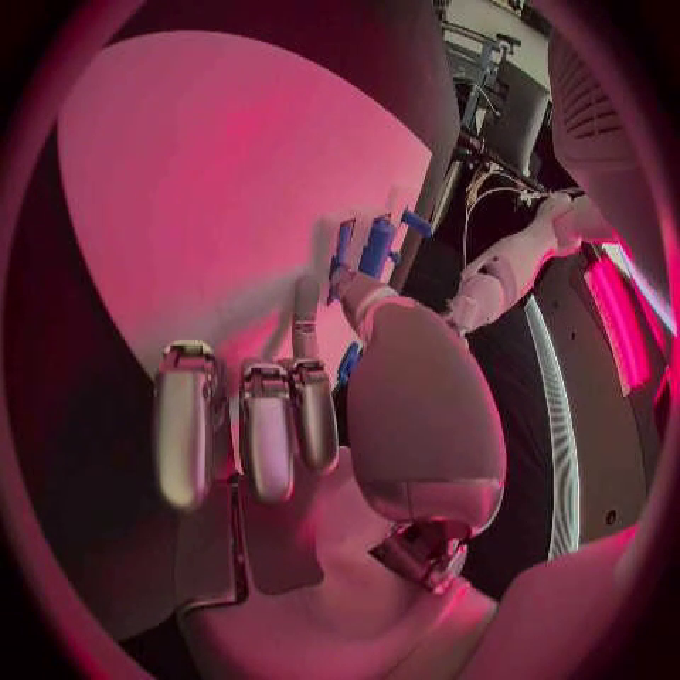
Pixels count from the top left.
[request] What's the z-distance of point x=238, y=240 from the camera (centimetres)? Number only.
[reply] 7.2
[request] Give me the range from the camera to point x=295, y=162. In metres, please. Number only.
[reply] 0.075
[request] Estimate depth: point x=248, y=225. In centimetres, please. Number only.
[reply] 7.3
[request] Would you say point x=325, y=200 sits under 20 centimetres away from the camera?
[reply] yes
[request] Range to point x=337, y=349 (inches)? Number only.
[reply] 11.3
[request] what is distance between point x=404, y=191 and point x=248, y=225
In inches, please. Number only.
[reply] 8.5
